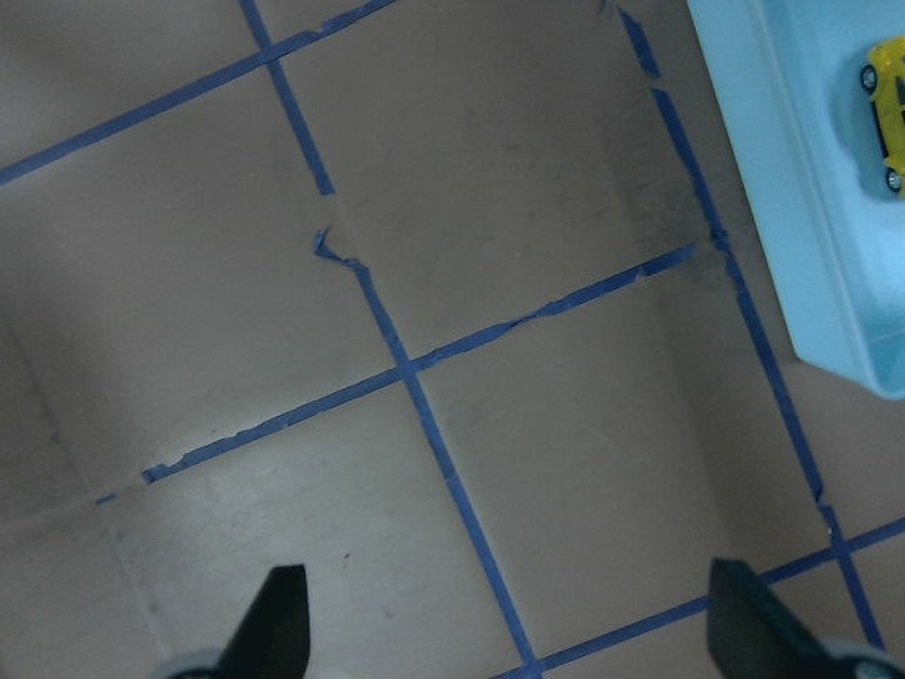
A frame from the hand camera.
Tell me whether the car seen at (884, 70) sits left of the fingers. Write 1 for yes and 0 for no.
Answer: 0
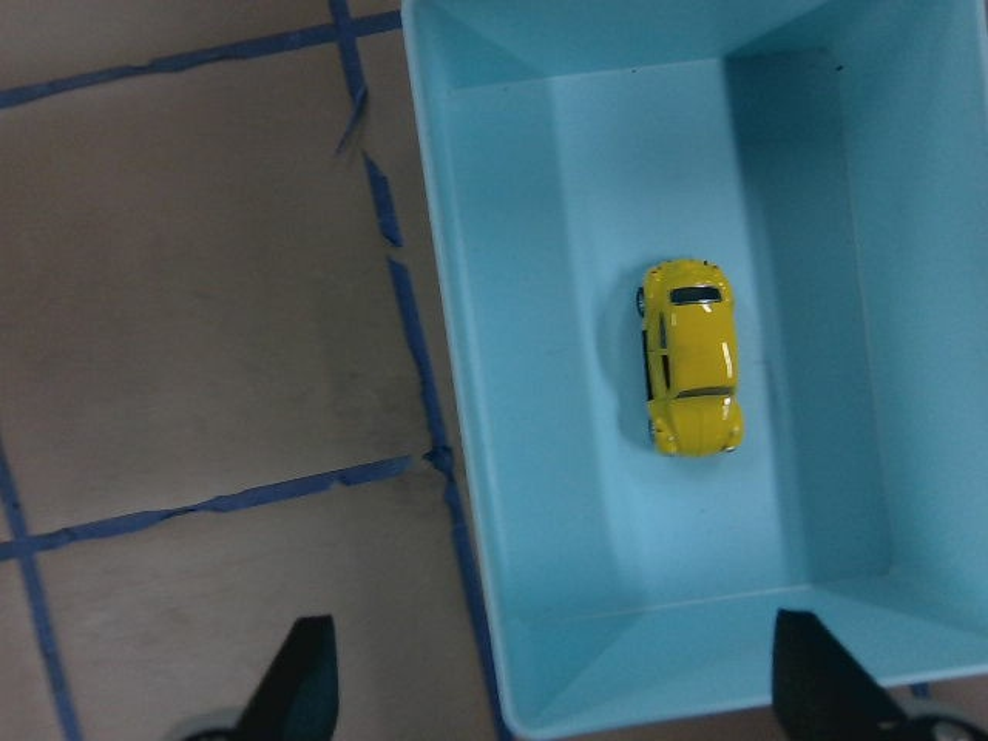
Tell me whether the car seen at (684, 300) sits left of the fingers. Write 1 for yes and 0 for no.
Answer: 0
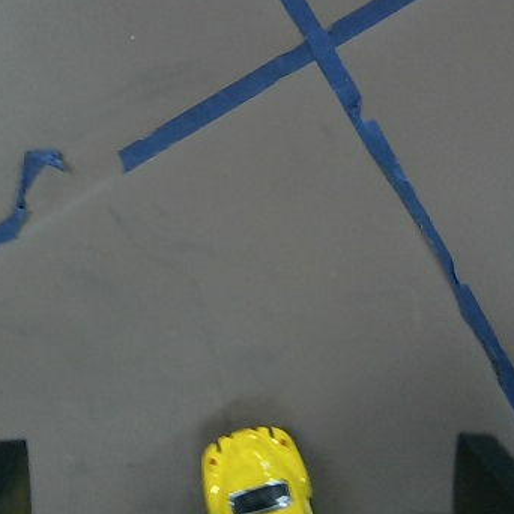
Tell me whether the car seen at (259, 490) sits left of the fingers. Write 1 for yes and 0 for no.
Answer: 0
